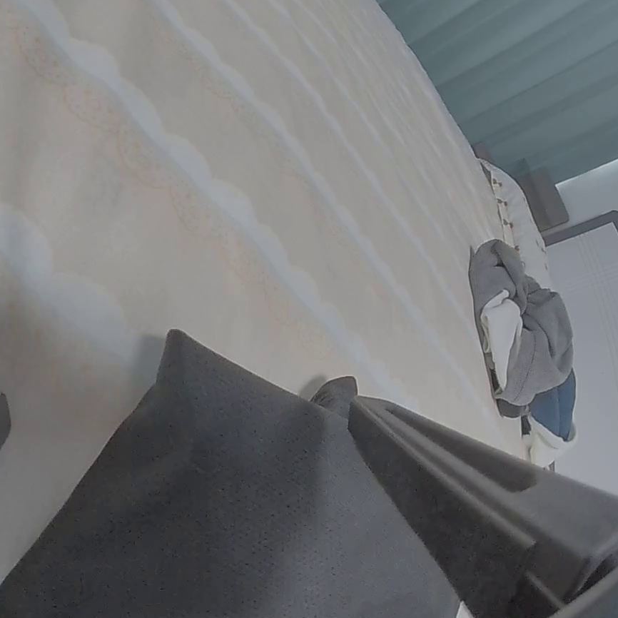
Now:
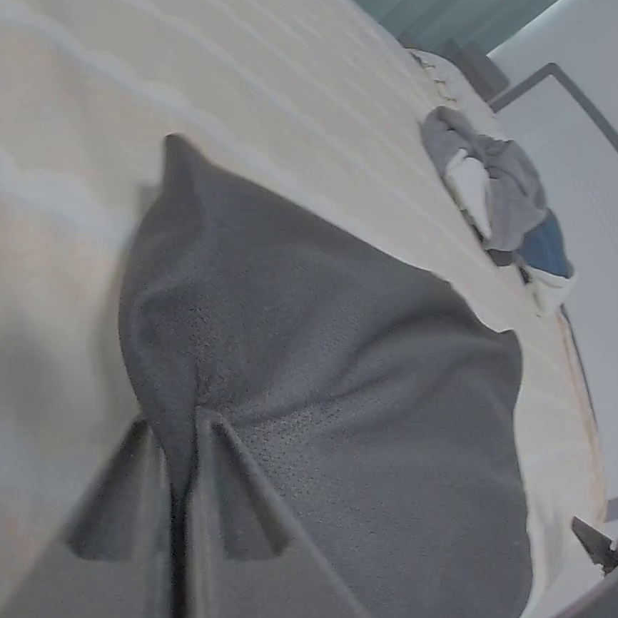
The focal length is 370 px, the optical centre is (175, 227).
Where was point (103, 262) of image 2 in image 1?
[111, 388]
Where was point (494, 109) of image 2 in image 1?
[547, 242]
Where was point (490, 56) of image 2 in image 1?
[558, 187]
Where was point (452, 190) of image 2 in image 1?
[482, 331]
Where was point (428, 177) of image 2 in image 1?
[464, 314]
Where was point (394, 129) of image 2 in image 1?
[445, 257]
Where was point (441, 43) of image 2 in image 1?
[513, 161]
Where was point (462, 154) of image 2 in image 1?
[504, 295]
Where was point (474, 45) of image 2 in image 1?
[545, 171]
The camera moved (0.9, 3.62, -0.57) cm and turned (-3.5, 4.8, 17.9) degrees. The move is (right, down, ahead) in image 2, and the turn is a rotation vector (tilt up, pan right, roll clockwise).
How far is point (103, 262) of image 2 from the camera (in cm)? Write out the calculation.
Match in image 1: (111, 388)
Lens distortion: too large to triangulate
Estimated depth ≈ 11.2 cm
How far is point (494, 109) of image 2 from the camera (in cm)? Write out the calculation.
Match in image 1: (547, 242)
Lens distortion: too large to triangulate
Estimated depth ≈ 117.7 cm
